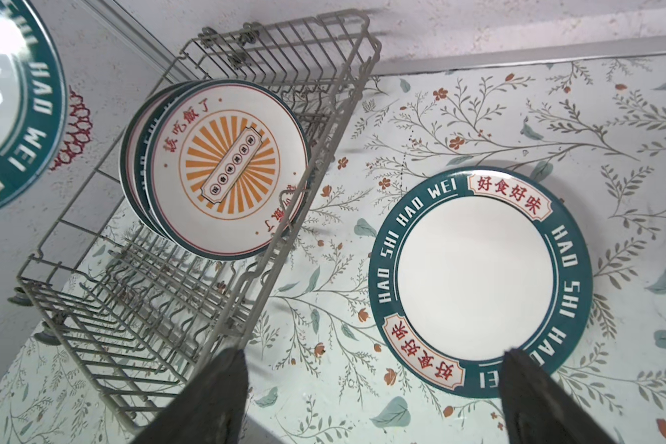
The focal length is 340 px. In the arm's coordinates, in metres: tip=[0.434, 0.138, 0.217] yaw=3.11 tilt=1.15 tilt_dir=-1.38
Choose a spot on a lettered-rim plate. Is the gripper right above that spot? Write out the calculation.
Lettered-rim plate: at (462, 377)
Going straight down, the gripper lands at: (494, 410)
Gap right in the image ≈ -0.018 m
Gap up in the image ≈ 0.018 m
Image right, in the arm's axes = (cos(yaw), sin(yaw)) = (cos(3.11), sin(3.11)) = (-1.000, 0.032)
Image up, in the arm's axes = (-sin(yaw), cos(yaw)) = (-0.032, -1.000)
Move = gap right × image right + gap up × image up = -0.018 × (-1.000, 0.032) + 0.018 × (-0.032, -1.000) = (0.017, -0.019) m
New position = tip + move = (0.434, 0.138) + (0.017, -0.019) = (0.451, 0.119) m
Distance to move = √(0.017² + (-0.019)²) = 0.025 m
Lined up (within 0.02 m)? 0.025 ≥ 0.02, so no
